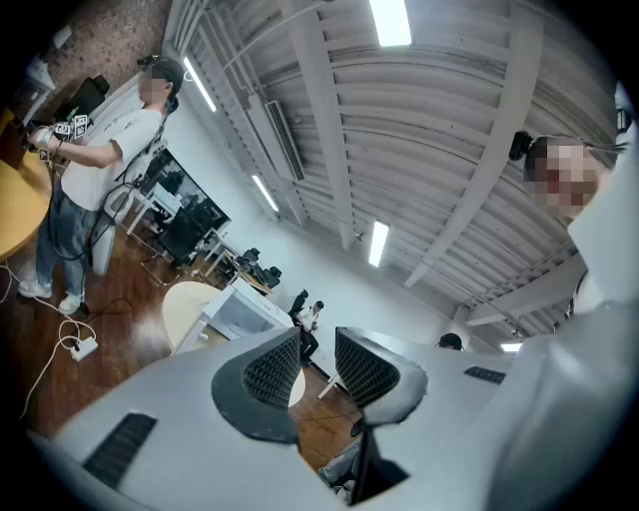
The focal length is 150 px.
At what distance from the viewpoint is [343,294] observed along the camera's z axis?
3439mm

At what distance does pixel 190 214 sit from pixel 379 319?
380.5 cm

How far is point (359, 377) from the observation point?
0.245ft

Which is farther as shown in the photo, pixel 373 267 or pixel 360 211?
pixel 373 267

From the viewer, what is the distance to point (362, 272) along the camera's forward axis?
140.64 inches

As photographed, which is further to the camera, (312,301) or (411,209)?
(312,301)

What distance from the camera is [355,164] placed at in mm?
1989

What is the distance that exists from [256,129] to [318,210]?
7.608 ft

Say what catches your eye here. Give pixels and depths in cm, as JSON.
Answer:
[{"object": "microwave", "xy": [241, 315], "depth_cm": 86.5}]

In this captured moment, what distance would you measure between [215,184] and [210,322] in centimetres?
437.7

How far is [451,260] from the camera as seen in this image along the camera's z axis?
206.5cm

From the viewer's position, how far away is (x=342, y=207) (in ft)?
8.697

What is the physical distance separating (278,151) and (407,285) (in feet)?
12.405

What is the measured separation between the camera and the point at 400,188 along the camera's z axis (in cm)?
181.8

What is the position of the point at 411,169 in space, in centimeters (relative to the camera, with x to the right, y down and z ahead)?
(110.3, -103.1, 149.9)

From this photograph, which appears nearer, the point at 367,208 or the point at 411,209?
the point at 411,209

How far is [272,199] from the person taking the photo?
3828mm

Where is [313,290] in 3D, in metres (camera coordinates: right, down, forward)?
(-0.160, 0.880, 3.641)
